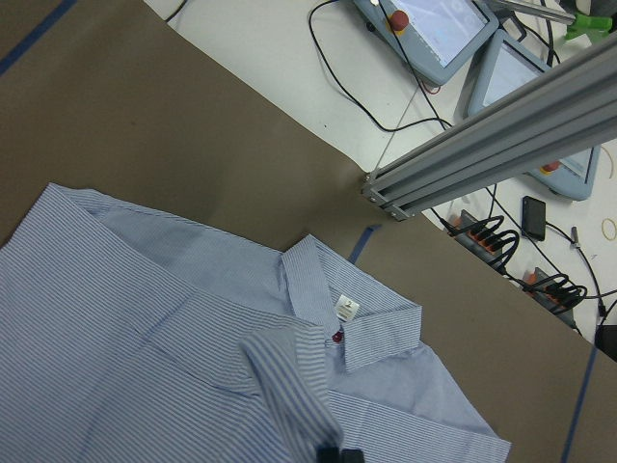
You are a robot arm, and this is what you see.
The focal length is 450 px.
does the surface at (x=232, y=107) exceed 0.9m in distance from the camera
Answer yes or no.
No.

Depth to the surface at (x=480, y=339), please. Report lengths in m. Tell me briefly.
Around 0.57m.

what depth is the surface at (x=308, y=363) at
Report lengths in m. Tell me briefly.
0.19m from the camera.

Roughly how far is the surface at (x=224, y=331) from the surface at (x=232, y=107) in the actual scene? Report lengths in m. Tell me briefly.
I'd say 0.24m.

